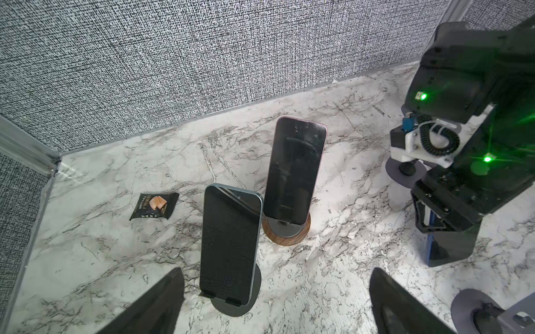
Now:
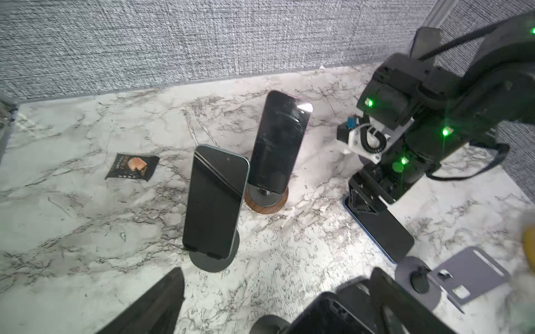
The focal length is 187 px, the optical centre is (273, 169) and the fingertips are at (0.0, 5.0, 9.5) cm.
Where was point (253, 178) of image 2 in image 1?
[269, 209]
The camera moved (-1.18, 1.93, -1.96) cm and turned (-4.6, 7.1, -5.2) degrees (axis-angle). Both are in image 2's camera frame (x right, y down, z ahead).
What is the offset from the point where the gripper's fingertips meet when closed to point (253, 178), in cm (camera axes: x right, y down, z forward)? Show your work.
In image 1: (269, 209)
Lens distortion: small, but non-square pixels can throw off triangulation
Depth by eye ≈ 30.9 cm
Right of the camera = (x - centre x) × depth / focal length = (253 - 273) × 30.9 / 187 = -3.3 cm
Down from the camera = (y - centre y) × depth / focal length = (178 - 169) × 30.9 / 187 = 1.5 cm
Offset = (right, down, depth) - fingertips = (-3.3, 1.5, 30.9) - (0.0, 5.0, 9.5) = (-3.3, -3.5, 21.4) cm
Between the fingers? no
